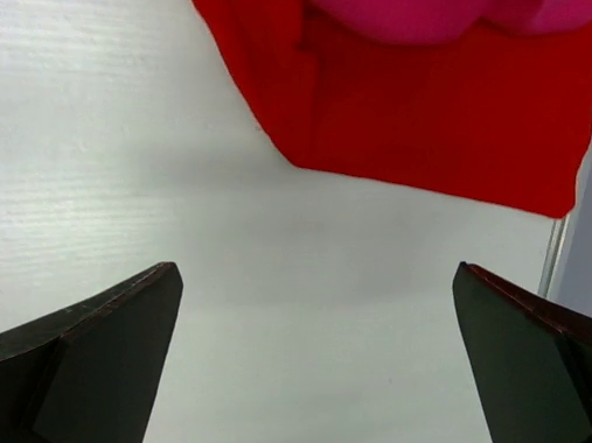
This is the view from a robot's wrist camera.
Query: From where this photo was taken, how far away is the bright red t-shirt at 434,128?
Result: 244mm.
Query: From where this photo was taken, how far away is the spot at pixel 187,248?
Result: 240mm.
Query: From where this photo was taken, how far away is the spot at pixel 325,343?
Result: 278mm.
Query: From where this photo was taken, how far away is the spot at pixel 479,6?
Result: 194mm.
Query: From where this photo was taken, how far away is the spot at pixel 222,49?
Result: 203mm.
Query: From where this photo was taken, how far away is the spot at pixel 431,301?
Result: 287mm.
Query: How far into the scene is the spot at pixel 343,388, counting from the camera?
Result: 293mm.
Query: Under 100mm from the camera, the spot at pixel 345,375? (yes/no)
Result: No.
